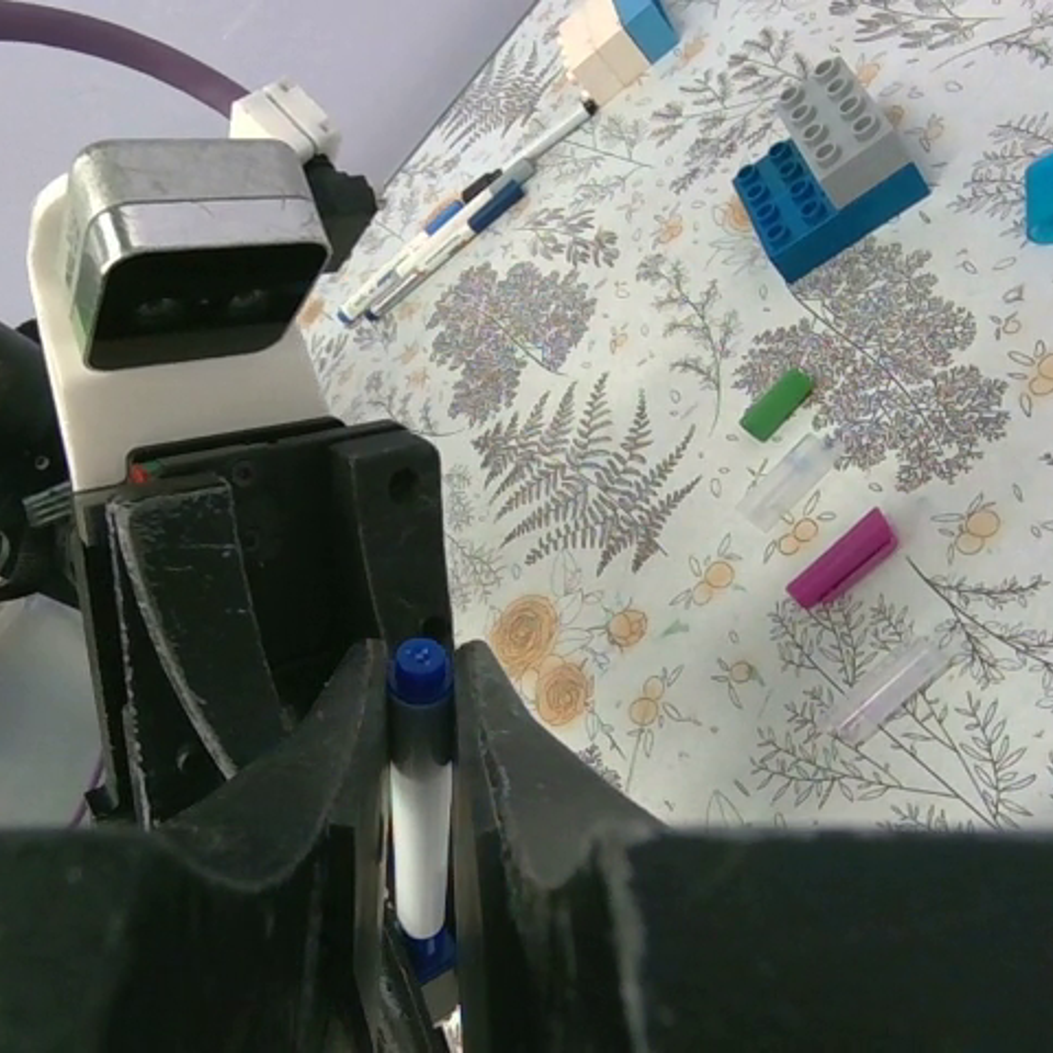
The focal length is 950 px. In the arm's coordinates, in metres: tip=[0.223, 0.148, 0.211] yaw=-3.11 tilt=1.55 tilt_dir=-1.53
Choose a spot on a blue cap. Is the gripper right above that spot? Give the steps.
Blue cap: at (422, 659)
Where the gripper would land: (927, 930)
Error right in the image ≈ 0.012 m, after correcting for the viewing angle (in raw pixels, the point is left of the landing spot)
Error up in the image ≈ -0.011 m, after correcting for the viewing angle (in raw pixels, the point is above the landing spot)
Image right, in the arm's axes = (cos(yaw), sin(yaw)) = (cos(-3.11), sin(-3.11)) = (-1.000, -0.032)
Image up, in the arm's axes = (-sin(yaw), cos(yaw)) = (0.032, -1.000)
Move = error right × image right + error up × image up = 0.012 × (-1.000, -0.032) + (-0.011) × (0.032, -1.000) = (-0.012, 0.011) m
Goal = tip + move = (0.223, 0.148) + (-0.012, 0.011) = (0.211, 0.159) m
Distance to move = √((-0.012)² + 0.011²) = 0.016 m
Lined up (within 0.02 m)? 0.016 < 0.02, so yes
